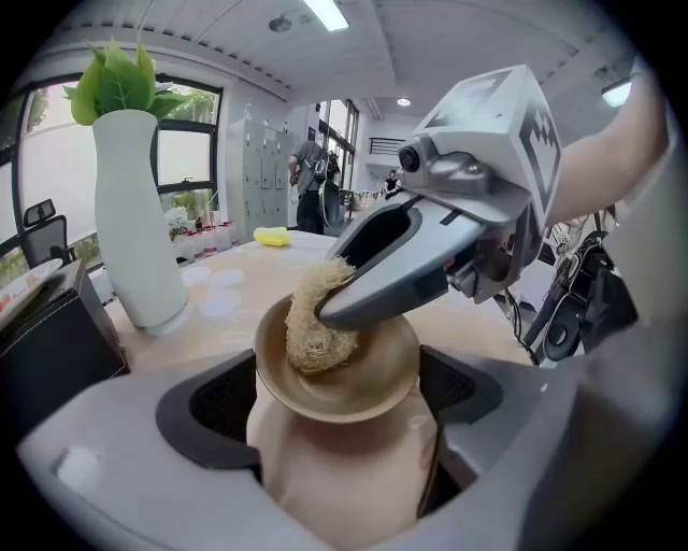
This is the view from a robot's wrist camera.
| sensor-to-pale loofah scrubber at (311, 328) distance | 115 mm. |
| closest between the spot at pixel (243, 228) and the spot at pixel (452, 340) | The spot at pixel (452, 340). |
| the spot at pixel (260, 271) depth value | 269 mm. |
| which farther the spot at pixel (204, 331) or the spot at pixel (203, 199) | The spot at pixel (203, 199). |
